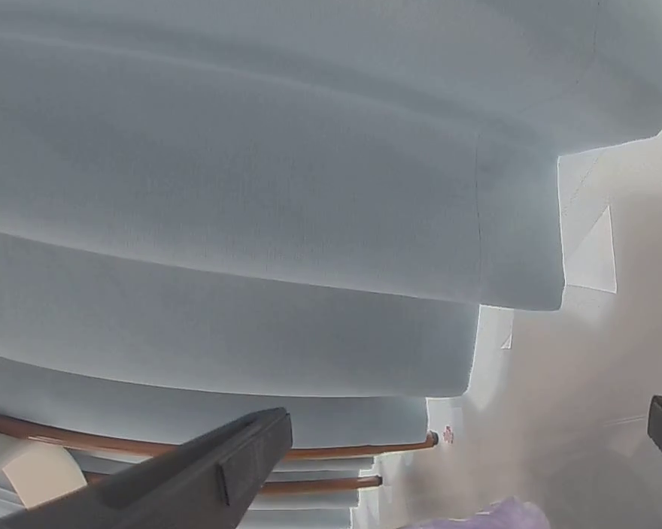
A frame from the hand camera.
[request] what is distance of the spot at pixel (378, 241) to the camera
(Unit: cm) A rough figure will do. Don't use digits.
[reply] Twenty-six centimetres.
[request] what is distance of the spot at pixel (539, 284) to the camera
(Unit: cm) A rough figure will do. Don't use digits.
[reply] Twenty-eight centimetres.
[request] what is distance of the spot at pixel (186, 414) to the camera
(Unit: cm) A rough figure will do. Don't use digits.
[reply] Fifty-two centimetres.
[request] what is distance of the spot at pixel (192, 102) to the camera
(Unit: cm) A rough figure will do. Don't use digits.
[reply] Twenty-five centimetres.
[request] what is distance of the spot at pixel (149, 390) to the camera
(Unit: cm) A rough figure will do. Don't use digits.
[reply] Fifty-two centimetres.
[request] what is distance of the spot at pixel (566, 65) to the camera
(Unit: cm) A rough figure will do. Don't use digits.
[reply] Seventeen centimetres.
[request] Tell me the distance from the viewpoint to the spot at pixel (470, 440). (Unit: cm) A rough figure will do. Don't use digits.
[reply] Forty-eight centimetres.
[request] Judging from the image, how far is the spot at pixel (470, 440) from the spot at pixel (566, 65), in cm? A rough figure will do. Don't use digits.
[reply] Forty-eight centimetres.
